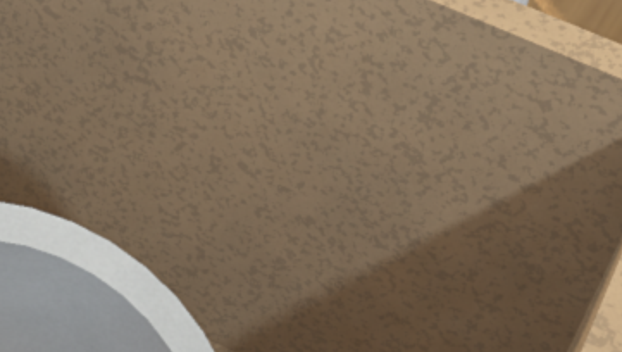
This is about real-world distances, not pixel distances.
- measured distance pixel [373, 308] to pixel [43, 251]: 0.18 metres
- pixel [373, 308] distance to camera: 0.44 metres
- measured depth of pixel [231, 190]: 0.43 metres
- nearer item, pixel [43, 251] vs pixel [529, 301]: Pixel [43, 251]
